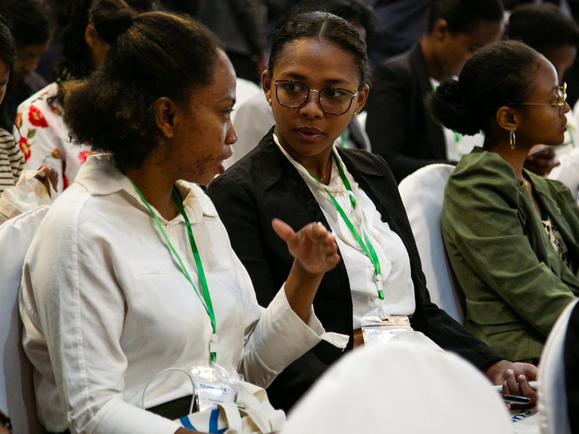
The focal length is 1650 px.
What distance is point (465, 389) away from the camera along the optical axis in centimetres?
190

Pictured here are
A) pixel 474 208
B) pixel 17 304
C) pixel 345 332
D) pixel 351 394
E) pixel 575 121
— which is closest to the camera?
pixel 351 394

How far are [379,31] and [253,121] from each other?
3206mm

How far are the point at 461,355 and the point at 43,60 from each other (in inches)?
198

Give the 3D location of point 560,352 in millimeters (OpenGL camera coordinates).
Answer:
(438, -218, -2662)

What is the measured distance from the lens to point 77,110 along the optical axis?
11.5 feet

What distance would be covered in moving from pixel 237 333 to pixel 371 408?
73.3 inches

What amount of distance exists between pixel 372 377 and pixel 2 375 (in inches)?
64.0

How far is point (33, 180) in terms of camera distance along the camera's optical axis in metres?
4.19

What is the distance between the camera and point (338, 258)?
3567mm

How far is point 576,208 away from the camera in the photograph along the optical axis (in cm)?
580

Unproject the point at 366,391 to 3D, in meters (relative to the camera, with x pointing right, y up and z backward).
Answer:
(0.08, -0.19, -1.76)

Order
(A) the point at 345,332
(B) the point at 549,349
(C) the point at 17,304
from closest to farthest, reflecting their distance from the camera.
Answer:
1. (B) the point at 549,349
2. (C) the point at 17,304
3. (A) the point at 345,332

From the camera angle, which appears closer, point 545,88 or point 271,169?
point 271,169

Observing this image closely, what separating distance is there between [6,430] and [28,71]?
3.75 m

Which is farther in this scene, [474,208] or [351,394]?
[474,208]

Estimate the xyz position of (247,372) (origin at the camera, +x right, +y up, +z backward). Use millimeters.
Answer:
(-96, -354, -3766)

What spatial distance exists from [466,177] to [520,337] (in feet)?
1.94

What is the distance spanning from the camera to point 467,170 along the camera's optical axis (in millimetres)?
5211

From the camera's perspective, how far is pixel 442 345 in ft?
15.3

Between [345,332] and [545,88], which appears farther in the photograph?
[545,88]

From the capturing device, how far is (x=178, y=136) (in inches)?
140

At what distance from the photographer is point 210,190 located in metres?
4.45
